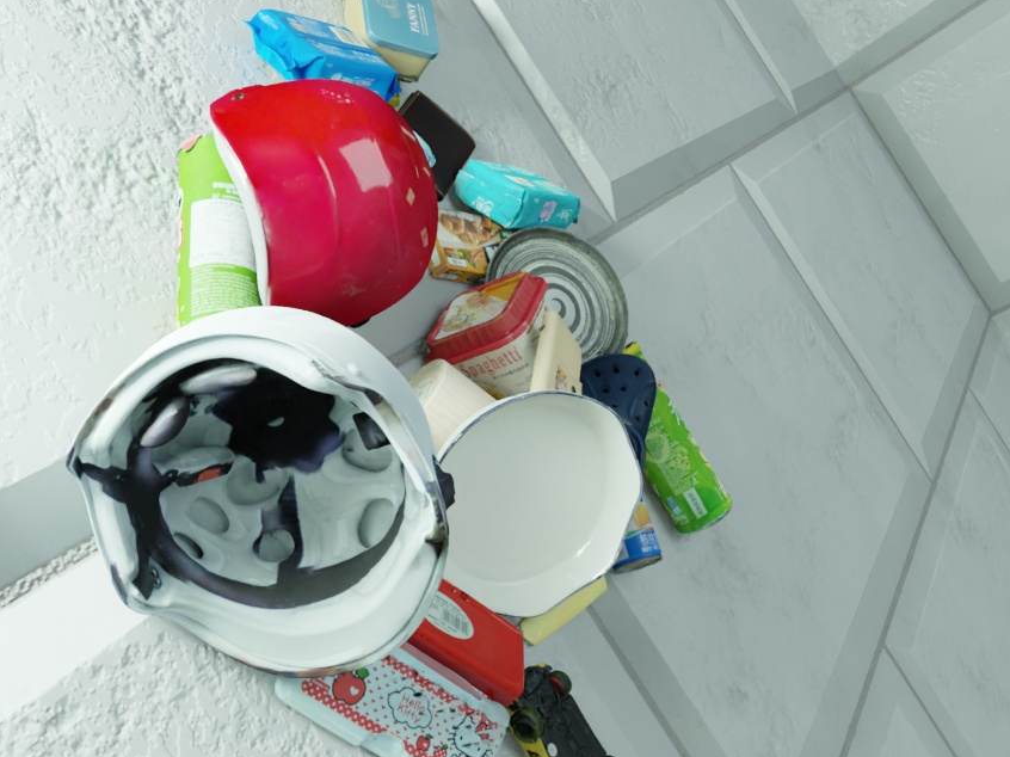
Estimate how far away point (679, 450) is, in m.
1.194
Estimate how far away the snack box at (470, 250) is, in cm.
118.0
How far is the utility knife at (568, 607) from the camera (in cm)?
102.6
